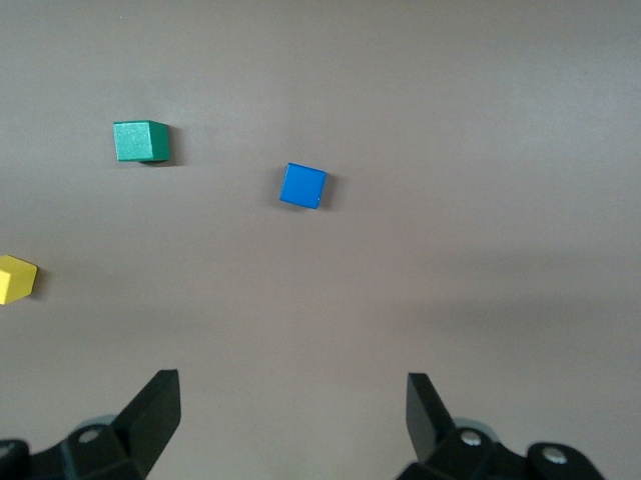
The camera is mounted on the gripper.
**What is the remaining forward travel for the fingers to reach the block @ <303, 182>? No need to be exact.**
0.33 metres.

